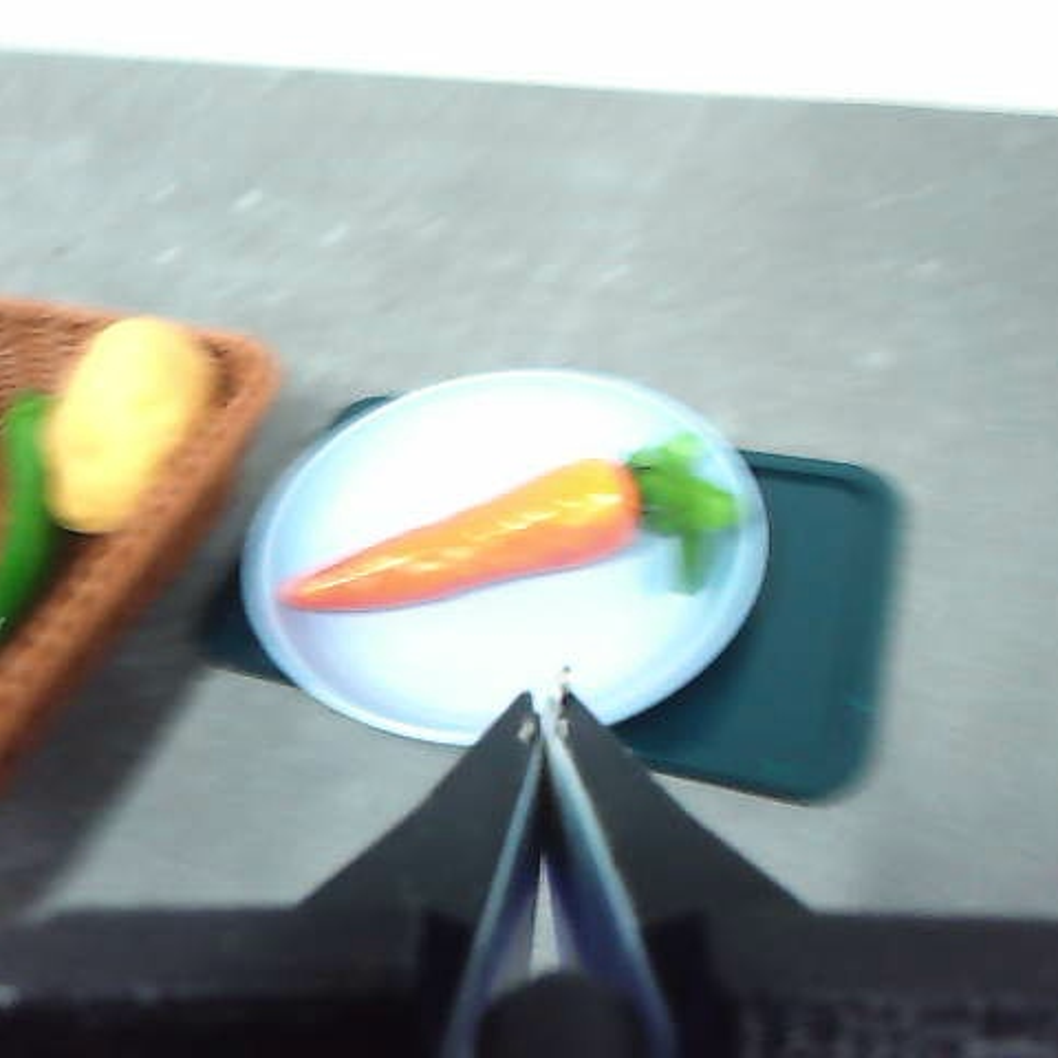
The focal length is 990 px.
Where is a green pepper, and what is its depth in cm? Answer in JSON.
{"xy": [20, 571], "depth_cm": 39.0}
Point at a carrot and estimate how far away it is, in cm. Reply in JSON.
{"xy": [574, 516], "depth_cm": 38.5}
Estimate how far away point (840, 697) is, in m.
0.362
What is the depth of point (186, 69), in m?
0.820
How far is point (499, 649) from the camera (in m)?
0.384
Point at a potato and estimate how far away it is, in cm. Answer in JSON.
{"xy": [137, 391], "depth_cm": 41.2}
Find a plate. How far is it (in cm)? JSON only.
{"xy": [430, 671], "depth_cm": 38.0}
